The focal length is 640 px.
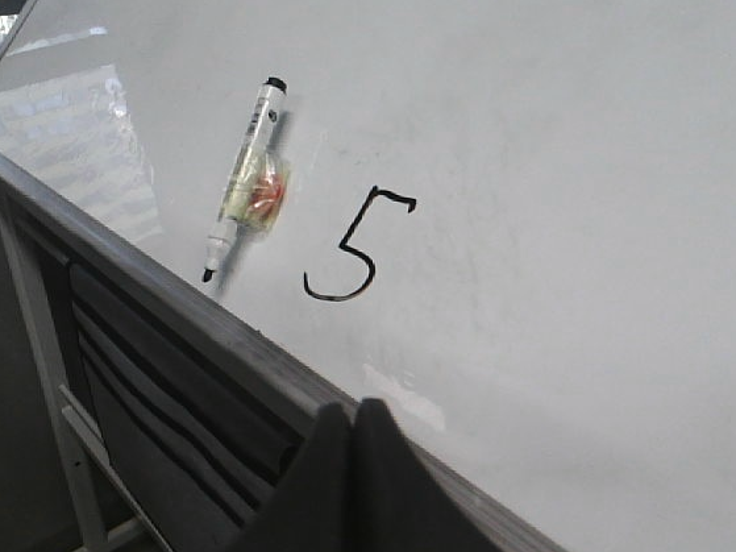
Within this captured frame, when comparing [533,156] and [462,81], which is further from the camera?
[462,81]

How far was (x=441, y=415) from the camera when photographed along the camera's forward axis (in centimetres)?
28.3

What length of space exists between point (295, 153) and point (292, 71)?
0.224 feet

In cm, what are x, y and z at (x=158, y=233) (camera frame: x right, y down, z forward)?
(-14.9, -3.0, 45.8)

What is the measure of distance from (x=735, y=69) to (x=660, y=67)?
29mm

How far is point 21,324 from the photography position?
38.70 inches

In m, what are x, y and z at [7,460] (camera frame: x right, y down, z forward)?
(-0.602, 0.307, 1.074)

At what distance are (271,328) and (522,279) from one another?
5.71 inches

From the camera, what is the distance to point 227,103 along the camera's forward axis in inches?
18.37

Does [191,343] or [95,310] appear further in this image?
[95,310]

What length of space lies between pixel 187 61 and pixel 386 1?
0.20m

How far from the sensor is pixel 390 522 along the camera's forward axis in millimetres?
76

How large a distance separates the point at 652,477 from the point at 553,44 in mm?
204

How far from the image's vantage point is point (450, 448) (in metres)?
0.28

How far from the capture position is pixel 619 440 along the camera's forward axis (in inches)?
9.41

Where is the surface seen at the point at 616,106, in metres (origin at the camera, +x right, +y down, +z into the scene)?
(0.109, -0.074, 0.286)

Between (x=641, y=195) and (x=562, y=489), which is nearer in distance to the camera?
(x=562, y=489)

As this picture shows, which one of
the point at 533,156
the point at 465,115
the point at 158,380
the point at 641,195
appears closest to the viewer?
the point at 641,195

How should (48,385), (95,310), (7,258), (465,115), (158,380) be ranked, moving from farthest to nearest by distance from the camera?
1. (48,385)
2. (7,258)
3. (95,310)
4. (158,380)
5. (465,115)

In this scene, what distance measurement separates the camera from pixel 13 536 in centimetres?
114.3

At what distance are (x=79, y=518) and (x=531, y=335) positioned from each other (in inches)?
45.88

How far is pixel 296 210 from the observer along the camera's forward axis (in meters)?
0.38

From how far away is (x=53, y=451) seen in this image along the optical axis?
110.9cm
